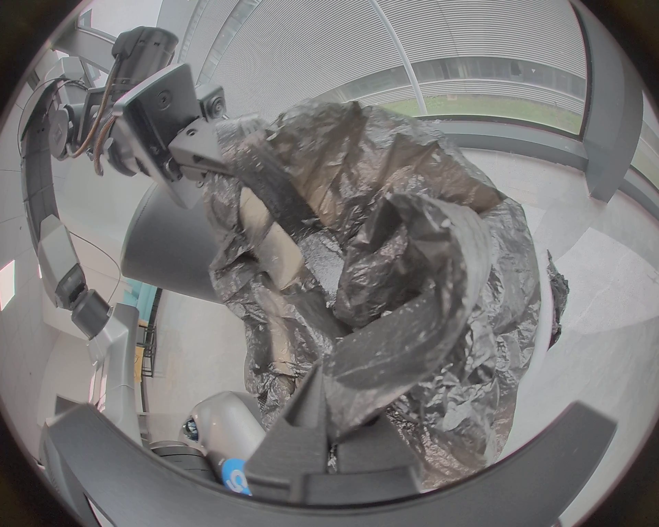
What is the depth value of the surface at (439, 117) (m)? 0.369
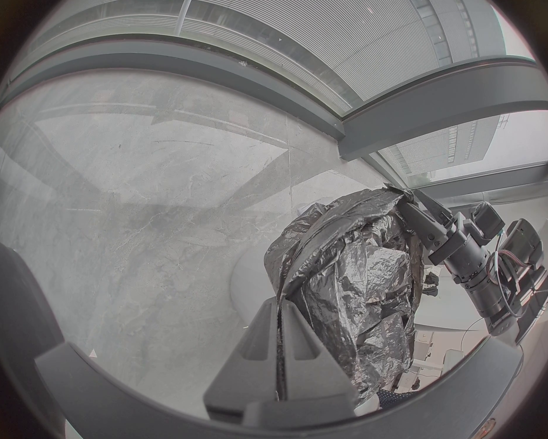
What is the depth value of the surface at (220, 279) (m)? 0.257
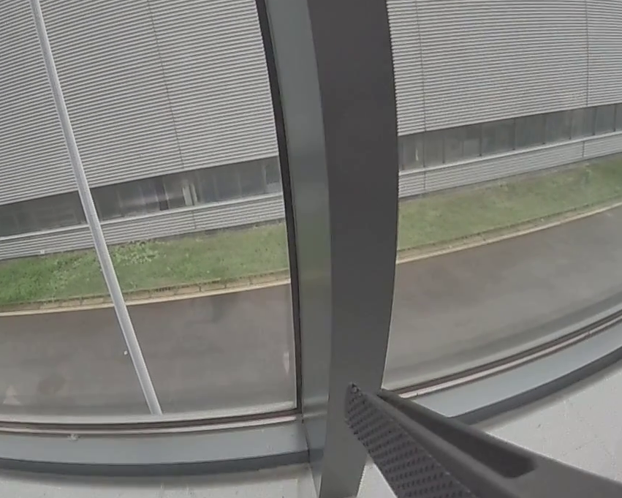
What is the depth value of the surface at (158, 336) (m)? 0.540
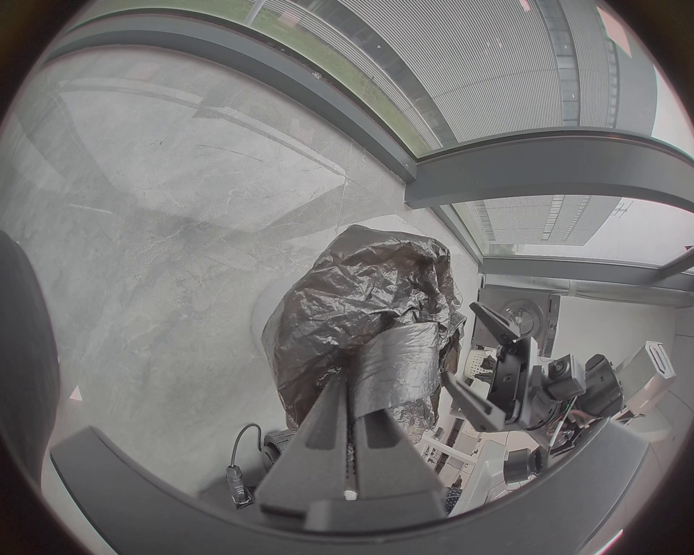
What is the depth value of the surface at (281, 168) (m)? 0.301
